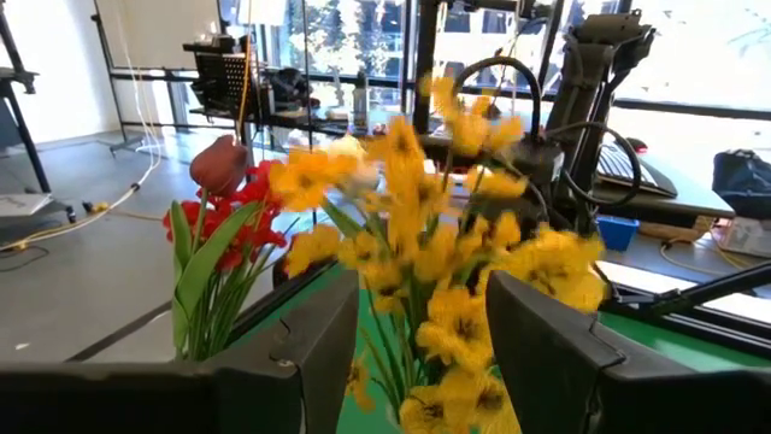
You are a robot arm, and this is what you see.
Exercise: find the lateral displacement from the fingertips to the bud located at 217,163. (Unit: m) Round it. Estimate: 0.14 m to the left.
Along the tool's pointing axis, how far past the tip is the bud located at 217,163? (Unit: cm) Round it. Looks like 18 cm.
